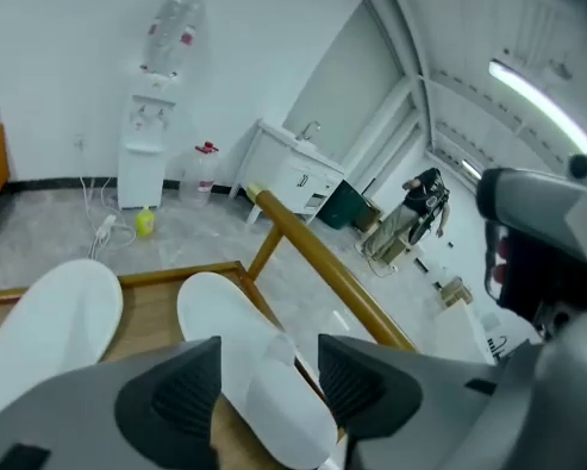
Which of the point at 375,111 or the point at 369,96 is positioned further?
the point at 375,111

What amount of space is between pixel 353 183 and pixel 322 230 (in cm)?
184.0

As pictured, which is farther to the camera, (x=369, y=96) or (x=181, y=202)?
(x=369, y=96)

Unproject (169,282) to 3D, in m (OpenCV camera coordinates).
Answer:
(-0.161, 0.061, 0.195)

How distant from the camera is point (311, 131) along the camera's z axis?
1.696 metres

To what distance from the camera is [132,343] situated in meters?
0.122

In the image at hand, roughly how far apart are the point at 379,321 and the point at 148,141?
1.253 m

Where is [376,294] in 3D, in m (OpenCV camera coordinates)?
(0.957, 0.659, 1.911)

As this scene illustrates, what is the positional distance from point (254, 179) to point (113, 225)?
3.705ft

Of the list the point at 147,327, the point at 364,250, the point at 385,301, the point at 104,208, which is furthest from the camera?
the point at 364,250

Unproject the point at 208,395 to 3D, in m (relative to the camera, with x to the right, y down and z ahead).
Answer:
(-0.039, 0.079, 0.062)

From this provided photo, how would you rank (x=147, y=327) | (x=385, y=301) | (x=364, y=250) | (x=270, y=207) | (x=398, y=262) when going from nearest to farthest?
(x=147, y=327) < (x=270, y=207) < (x=385, y=301) < (x=364, y=250) < (x=398, y=262)

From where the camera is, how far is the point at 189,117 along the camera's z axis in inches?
40.42

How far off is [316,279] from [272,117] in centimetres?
148.4

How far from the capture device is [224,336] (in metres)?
0.156

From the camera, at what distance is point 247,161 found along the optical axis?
1.534 m

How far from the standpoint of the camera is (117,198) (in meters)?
0.910

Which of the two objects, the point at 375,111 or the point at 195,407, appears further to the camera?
the point at 375,111

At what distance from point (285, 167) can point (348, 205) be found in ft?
4.148

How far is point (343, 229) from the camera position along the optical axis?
9.354ft

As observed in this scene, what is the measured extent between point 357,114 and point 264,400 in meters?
2.867

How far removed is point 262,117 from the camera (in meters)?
1.395

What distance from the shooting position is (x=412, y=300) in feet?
7.860
